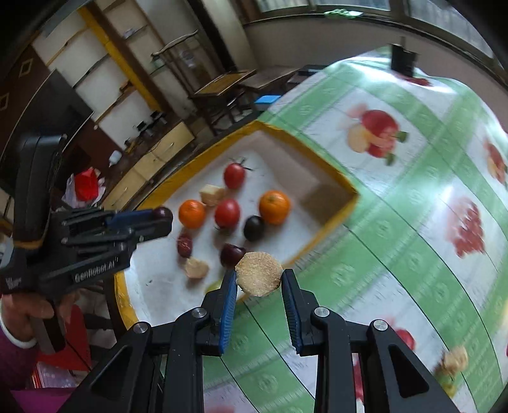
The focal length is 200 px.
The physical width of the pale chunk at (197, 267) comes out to 3.0 cm.
